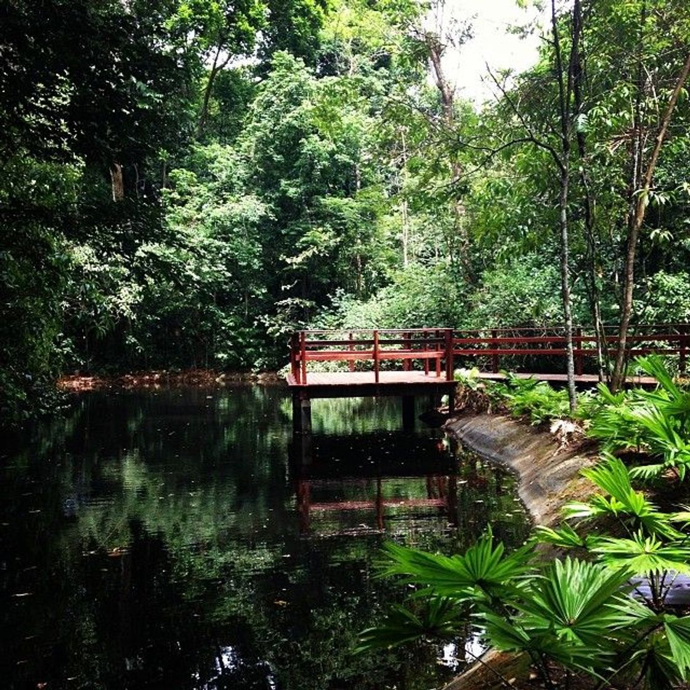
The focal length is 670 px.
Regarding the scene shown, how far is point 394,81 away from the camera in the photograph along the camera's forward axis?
27266 mm

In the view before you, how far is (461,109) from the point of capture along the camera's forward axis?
22328mm

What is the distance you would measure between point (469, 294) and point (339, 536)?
1330cm

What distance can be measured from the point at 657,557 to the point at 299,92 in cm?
2424

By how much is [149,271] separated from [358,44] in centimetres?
2639

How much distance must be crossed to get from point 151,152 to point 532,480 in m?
5.41

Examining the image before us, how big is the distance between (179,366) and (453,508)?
796 inches

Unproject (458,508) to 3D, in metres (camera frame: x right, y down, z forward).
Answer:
(1.25, 1.80, 7.41)

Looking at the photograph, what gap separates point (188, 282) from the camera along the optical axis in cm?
630

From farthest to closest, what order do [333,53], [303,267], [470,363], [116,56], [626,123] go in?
1. [333,53]
2. [303,267]
3. [470,363]
4. [626,123]
5. [116,56]

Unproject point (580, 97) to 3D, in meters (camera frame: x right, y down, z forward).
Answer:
(2.74, -2.88, 7.82)

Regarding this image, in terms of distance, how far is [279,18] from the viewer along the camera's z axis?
95.2 feet

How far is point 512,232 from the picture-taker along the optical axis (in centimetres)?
869

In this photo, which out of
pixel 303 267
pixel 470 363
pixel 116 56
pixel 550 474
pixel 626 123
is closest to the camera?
pixel 116 56

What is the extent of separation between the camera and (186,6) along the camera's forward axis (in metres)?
25.8

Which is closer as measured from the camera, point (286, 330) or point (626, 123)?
point (626, 123)

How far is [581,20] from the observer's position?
25.6ft

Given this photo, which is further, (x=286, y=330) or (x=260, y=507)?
(x=286, y=330)

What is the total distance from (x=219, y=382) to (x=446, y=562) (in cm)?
2304

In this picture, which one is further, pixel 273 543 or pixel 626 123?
pixel 626 123

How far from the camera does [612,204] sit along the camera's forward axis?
9.27 meters

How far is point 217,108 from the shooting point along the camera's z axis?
29797 mm

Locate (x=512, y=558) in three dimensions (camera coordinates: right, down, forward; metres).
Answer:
(0.54, 0.69, 2.16)
